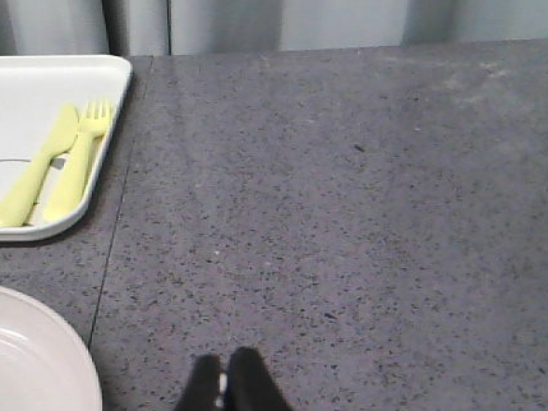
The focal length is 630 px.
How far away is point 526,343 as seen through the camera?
0.32 metres

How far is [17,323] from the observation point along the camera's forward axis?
0.30m

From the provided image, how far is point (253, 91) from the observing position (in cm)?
55.6

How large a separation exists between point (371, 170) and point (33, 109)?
0.28m

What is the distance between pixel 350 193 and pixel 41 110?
0.889 ft

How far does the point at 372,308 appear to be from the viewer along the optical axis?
337mm

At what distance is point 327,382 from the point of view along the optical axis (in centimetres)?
29.6

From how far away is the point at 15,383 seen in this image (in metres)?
0.28

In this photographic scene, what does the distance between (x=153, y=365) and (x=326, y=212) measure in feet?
0.52

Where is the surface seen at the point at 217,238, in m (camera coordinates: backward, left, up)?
(-0.384, 0.035, -0.020)

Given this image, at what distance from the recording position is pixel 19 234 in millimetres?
367

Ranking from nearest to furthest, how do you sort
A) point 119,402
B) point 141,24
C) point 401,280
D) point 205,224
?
point 119,402 < point 401,280 < point 205,224 < point 141,24

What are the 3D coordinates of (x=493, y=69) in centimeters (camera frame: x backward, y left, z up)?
(-59.0, -19.5, 12.1)

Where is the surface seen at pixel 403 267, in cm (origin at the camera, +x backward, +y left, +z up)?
(-36.5, -7.3, -3.5)

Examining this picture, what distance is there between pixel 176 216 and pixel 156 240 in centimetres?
2.7

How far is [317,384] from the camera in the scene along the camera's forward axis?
11.60 inches

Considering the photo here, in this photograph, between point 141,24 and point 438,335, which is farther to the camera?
point 141,24

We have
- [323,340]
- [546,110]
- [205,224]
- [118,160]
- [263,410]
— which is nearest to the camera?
[263,410]

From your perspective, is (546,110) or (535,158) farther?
(546,110)

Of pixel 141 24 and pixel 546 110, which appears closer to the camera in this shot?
pixel 546 110

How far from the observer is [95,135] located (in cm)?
47.1

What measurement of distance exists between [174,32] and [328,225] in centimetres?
31.9

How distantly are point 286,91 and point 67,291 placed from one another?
288 millimetres
